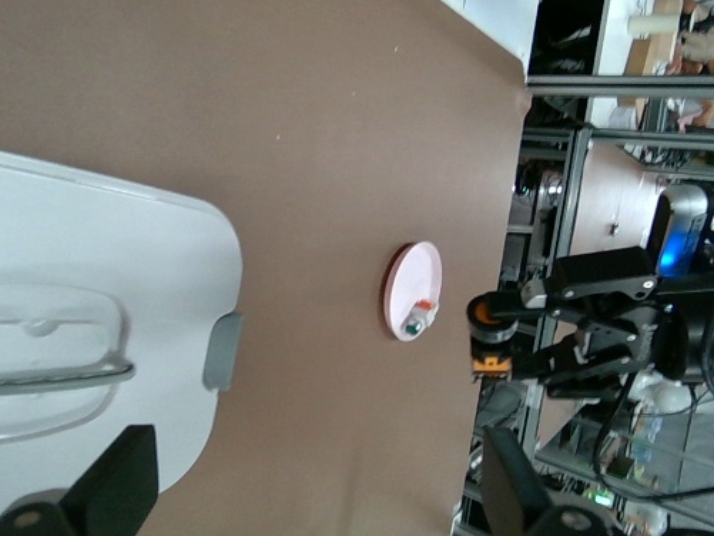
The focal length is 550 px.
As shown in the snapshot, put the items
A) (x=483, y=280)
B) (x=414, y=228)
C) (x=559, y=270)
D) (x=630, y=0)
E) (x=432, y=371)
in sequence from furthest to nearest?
(x=630, y=0) > (x=483, y=280) > (x=432, y=371) > (x=414, y=228) > (x=559, y=270)

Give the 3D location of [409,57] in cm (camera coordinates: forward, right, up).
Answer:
(86.6, 8.4, 33.5)

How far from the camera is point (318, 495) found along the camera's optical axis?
2.956 feet

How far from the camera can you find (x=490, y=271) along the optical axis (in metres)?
1.33

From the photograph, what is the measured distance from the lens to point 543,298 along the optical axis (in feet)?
1.27

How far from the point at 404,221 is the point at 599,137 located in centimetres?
124.5

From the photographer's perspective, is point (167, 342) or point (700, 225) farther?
point (167, 342)

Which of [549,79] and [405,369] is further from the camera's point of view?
[549,79]

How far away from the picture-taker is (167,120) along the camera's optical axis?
0.54 meters

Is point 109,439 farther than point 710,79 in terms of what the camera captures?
No

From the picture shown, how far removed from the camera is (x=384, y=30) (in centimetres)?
80.0

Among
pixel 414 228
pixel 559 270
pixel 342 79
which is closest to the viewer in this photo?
pixel 559 270

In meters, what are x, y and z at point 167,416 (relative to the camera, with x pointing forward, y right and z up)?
(0.427, -0.146, -0.114)

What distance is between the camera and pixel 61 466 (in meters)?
0.36

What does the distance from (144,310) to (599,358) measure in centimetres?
32.4

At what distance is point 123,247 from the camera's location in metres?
0.37

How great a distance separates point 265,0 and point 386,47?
25.4 cm

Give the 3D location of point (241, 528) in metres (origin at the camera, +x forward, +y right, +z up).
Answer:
(0.760, -0.157, -0.354)

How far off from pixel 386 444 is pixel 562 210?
1198 mm

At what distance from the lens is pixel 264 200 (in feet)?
2.21

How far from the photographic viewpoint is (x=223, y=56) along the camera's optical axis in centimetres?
57.9

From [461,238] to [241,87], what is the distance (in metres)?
0.66

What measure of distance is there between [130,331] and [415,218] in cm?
67.1
